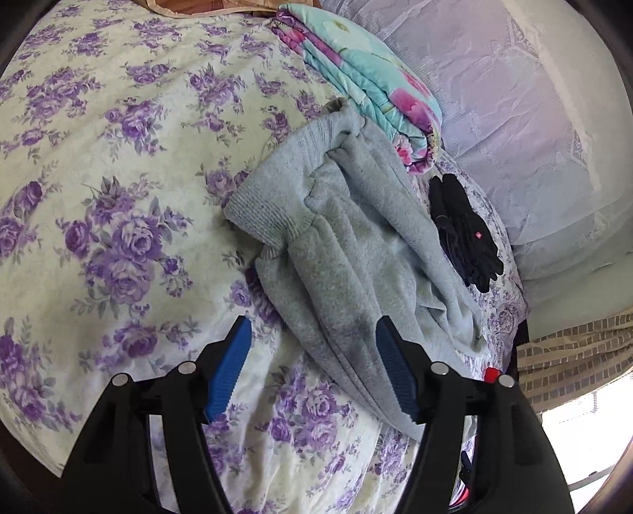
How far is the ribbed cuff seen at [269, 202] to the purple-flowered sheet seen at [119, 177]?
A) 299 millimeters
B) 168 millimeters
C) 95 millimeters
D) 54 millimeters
C
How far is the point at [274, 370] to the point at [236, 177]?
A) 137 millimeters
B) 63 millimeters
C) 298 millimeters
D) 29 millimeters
A
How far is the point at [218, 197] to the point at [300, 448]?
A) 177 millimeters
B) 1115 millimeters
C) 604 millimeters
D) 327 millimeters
A
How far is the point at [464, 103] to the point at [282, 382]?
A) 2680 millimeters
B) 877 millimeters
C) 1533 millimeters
B
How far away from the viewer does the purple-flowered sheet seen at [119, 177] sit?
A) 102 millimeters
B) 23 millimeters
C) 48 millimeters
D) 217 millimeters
A
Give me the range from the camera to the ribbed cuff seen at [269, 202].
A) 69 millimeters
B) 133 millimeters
B
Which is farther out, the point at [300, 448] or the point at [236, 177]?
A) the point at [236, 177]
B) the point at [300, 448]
A
